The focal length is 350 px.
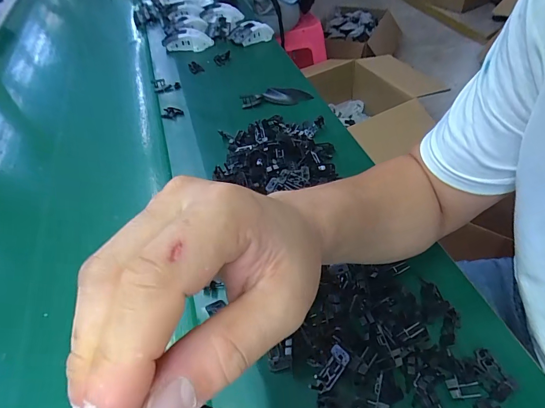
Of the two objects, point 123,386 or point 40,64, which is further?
point 40,64

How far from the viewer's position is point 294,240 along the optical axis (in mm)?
169

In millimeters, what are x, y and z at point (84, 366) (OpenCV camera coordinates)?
(-61, 53, 119)

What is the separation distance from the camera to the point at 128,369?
0.107m

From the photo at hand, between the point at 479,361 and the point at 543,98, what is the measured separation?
236 mm

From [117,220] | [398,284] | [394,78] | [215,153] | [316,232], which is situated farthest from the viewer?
[394,78]

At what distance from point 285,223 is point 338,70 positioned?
1.246 meters

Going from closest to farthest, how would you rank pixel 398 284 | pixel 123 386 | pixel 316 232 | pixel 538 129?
pixel 123 386
pixel 316 232
pixel 538 129
pixel 398 284

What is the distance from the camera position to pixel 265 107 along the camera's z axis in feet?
2.126

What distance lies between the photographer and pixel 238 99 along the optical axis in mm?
656

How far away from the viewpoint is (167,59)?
776 millimetres

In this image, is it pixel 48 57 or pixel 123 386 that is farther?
pixel 48 57

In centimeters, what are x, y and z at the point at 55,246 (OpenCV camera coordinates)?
(-28.7, 5.7, 48.9)

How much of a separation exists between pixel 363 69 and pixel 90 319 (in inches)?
54.45

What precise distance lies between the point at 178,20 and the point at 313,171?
1.988 ft

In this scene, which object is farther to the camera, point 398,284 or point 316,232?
point 398,284

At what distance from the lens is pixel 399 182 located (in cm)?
33.1

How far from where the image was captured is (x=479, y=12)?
78.66 inches

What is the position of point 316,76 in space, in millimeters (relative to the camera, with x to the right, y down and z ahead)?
(159, -461, 1269)

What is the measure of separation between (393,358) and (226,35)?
77.3 centimetres

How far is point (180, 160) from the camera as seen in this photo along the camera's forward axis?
0.577 m

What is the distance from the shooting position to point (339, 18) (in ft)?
6.223

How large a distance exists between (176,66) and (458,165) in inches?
24.22
